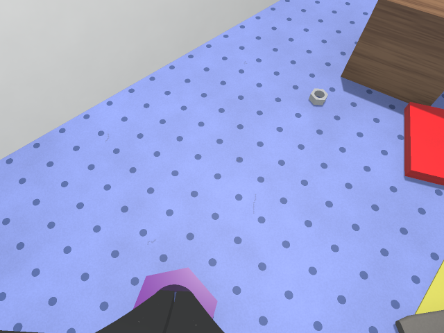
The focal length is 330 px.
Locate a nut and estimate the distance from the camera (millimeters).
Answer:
(177, 283), 141 millimeters

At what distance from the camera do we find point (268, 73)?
233mm

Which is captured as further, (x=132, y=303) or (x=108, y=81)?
(x=108, y=81)

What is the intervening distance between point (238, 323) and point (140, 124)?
125mm

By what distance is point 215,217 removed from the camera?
17.6cm

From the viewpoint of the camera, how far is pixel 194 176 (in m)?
0.188

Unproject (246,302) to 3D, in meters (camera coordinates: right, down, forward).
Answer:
(0.011, 0.063, 0.155)

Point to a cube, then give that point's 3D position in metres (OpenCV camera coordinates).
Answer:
(418,46), at (0.110, -0.067, 0.197)

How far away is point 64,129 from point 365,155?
181mm

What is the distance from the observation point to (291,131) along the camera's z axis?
0.208 metres

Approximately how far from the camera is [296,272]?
16.4cm

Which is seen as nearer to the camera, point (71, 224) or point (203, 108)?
point (71, 224)

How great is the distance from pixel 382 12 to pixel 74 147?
19.1 cm

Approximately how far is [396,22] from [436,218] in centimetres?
10.8

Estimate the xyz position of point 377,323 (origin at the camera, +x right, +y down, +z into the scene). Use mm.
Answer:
(69, 70, 155)

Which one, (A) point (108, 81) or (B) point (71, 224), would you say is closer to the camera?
(B) point (71, 224)

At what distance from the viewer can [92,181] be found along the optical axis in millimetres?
182

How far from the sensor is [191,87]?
0.223 m

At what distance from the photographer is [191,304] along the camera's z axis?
12.0cm
